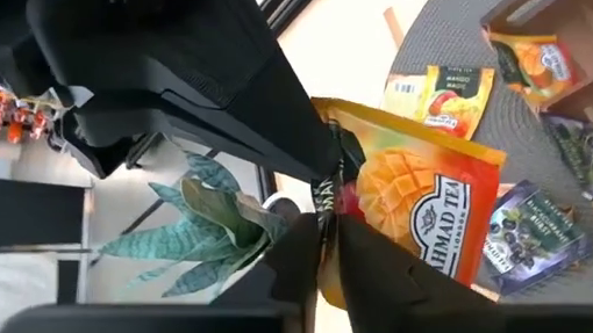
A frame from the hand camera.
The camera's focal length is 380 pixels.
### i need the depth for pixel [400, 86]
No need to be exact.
About 40 cm

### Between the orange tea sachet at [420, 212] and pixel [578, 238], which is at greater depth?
Pixel [578, 238]

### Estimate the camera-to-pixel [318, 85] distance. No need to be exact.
About 52 cm

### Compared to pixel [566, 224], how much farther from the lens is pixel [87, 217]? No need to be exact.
About 415 cm

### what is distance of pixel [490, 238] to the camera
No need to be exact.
About 30 cm

